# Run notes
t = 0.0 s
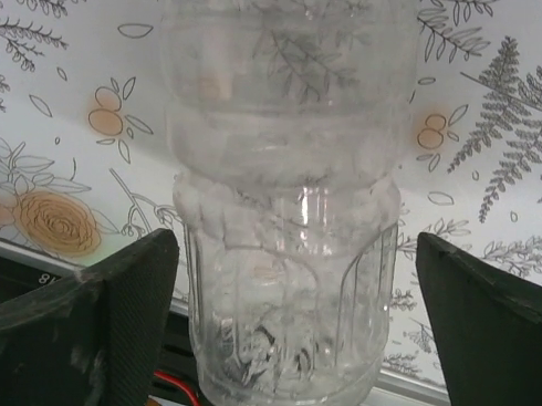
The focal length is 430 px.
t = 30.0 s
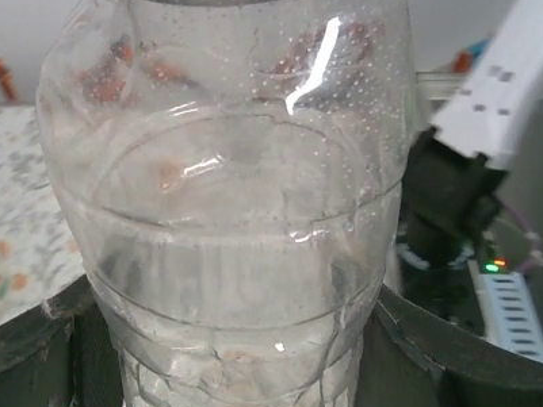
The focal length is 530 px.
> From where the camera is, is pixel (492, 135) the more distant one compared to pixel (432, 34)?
no
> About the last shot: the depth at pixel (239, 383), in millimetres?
around 87 millimeters
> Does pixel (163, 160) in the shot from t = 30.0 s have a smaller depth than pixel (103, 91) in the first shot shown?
yes
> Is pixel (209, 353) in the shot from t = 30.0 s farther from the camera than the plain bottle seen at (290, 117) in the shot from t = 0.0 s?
no
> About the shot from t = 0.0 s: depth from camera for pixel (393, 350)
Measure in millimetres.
around 223 millimeters
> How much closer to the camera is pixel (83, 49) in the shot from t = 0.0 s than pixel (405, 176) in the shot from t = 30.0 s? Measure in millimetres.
324 millimeters
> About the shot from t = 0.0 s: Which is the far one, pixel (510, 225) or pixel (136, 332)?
pixel (510, 225)
